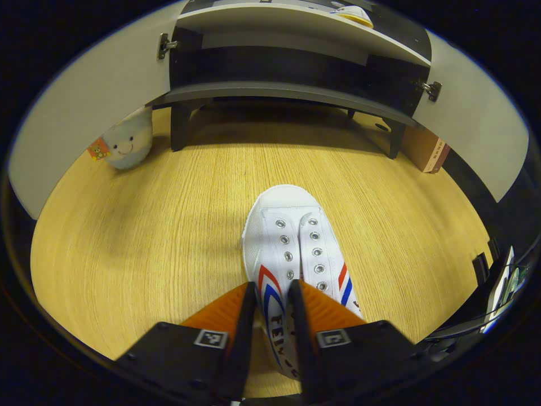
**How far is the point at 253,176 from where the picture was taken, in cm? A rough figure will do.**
around 28 centimeters

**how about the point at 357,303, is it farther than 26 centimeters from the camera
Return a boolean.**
false

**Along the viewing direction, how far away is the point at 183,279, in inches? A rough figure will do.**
around 6 inches

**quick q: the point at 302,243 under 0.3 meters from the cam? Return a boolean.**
true

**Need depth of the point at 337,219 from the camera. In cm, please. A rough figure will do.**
around 23 centimeters

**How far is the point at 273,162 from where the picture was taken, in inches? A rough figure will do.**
around 12 inches

